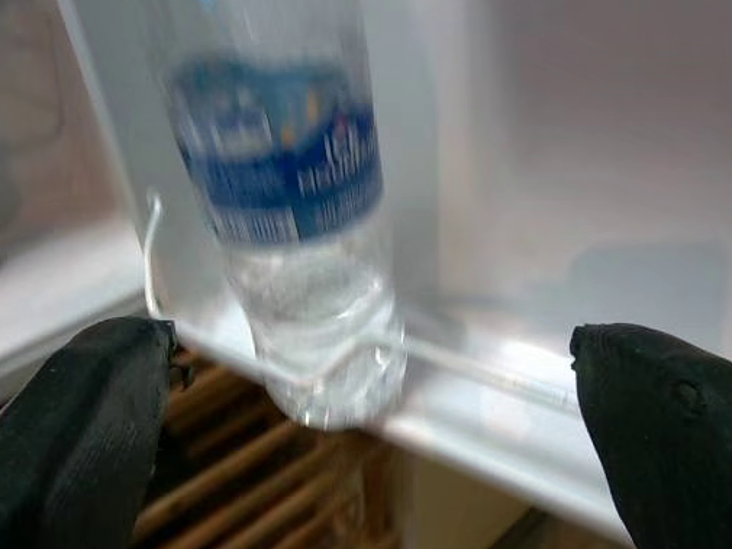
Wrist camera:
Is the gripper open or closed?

The gripper is open, with its two black fingers held wide apart.

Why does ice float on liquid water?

Ice floats because it is less dense than liquid water.

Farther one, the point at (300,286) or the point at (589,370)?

point at (300,286)

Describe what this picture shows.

A clear plastic bottle with a blue label stands on a white shelf behind a thin white wire rail, with two black gripper fingers at the sides and brown slats below.

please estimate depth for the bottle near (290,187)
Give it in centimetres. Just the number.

17

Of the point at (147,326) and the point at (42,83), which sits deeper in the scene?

point at (42,83)

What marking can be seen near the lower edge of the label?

There is a barcode printed near the label's lower edge.

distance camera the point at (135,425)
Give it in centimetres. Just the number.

8

